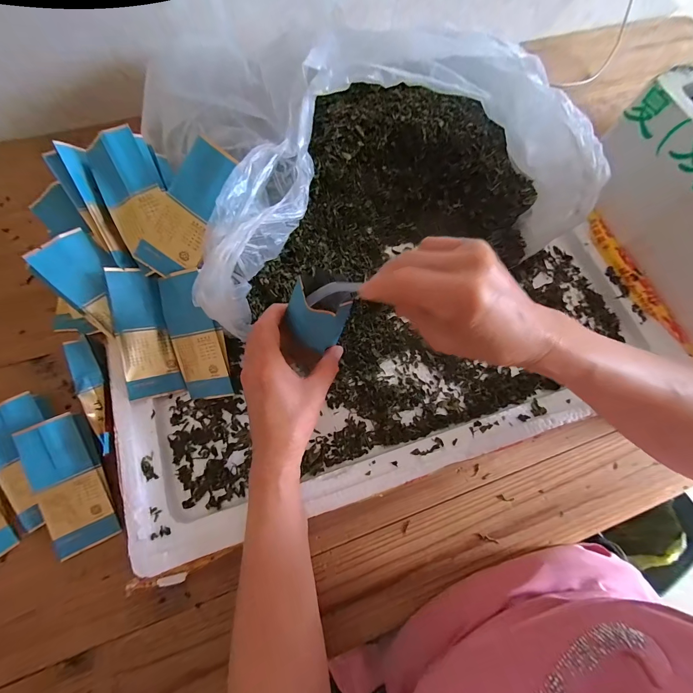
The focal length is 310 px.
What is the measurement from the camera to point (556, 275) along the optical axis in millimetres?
404

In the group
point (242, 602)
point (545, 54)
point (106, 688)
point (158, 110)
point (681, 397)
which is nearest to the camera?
point (681, 397)

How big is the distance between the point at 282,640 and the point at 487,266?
29.4 centimetres

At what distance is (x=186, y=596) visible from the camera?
0.978 ft

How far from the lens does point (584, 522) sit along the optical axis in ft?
1.112

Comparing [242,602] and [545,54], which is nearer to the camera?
[242,602]

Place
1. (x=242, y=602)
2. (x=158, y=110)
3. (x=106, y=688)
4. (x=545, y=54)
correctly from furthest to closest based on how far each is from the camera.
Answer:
1. (x=545, y=54)
2. (x=158, y=110)
3. (x=106, y=688)
4. (x=242, y=602)

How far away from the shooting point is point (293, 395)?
0.848ft

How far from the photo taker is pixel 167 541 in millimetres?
272

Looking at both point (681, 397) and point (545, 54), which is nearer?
point (681, 397)

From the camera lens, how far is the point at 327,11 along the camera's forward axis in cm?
46.1

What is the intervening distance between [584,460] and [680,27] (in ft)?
2.830

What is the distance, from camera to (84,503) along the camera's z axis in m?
0.299

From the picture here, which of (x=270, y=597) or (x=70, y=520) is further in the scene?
(x=70, y=520)

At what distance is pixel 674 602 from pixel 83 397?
1306 mm

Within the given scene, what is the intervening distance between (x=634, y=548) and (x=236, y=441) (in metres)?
0.920

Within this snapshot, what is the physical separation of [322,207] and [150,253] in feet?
0.652

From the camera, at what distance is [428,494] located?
1.102 ft

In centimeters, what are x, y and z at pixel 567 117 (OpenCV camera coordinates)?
(18.5, -19.2, 26.0)

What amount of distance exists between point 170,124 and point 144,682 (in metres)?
0.531

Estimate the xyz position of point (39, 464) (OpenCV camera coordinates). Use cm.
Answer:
(-29.3, 11.3, 29.6)

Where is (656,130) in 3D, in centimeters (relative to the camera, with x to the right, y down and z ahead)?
(32.2, -22.4, 32.1)

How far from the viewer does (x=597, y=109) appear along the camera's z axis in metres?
0.543
